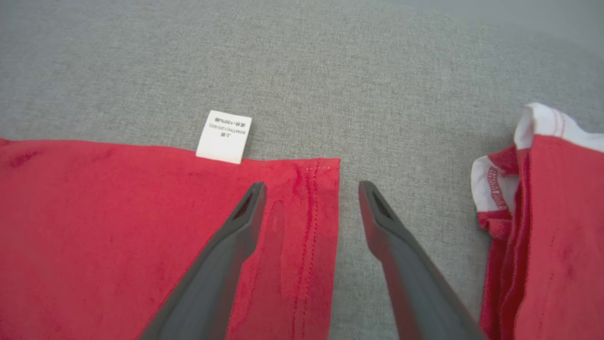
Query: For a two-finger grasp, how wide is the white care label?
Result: 3 cm
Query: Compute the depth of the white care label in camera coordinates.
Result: 14 cm
